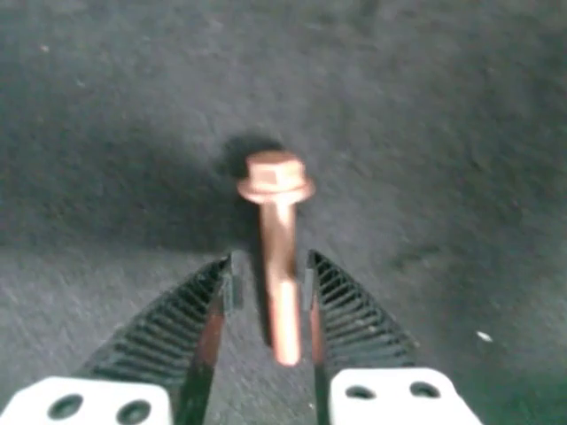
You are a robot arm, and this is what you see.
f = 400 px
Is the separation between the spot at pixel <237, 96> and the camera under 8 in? Yep
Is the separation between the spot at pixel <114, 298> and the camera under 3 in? Nope
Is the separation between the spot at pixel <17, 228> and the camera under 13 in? Yep
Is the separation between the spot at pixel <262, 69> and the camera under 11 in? Yep
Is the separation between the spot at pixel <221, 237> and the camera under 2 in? Nope
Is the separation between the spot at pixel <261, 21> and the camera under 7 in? Yep
